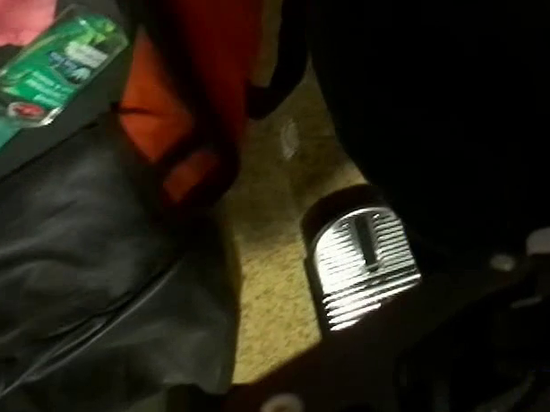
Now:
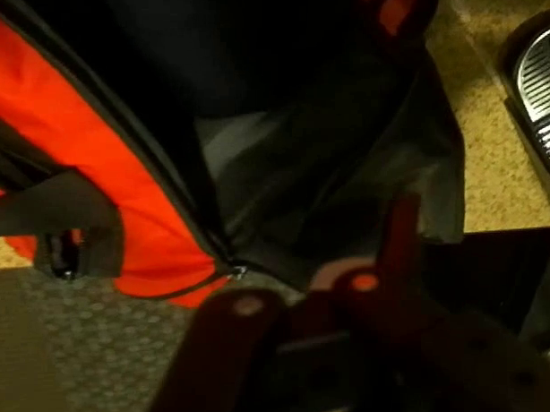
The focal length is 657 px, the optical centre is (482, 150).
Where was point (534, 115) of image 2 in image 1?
[327, 281]
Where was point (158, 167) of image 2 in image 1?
out of view
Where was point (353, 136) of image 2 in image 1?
[99, 302]
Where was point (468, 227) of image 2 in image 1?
[238, 378]
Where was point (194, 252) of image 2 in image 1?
out of view
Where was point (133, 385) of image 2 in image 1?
out of view
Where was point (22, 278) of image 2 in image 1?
out of view
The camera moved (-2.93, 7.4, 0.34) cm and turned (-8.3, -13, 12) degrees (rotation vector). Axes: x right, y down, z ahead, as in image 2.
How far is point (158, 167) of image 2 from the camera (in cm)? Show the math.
Match in image 1: out of view, so can't triangulate
Depth by eye ≈ 32.3 cm
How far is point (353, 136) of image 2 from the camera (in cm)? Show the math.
Match in image 1: (99, 302)
Lens distortion: small
Corrected for the turn = (99, 302) rotated by (8.3, 13, -12) degrees = (310, 248)
Disparity in y = 248 − 136 = 112 px
Pixels from centre = 248 − 150 = 98 px
Depth = (focal length × move down − pixels from centre × move ahead) ÷ disparity = (657 × 7.4 − 98 × 0.34) ÷ 112 = (4861.8 − 33.32) ÷ 112 = 4828.48 ÷ 112 = 43.1 cm
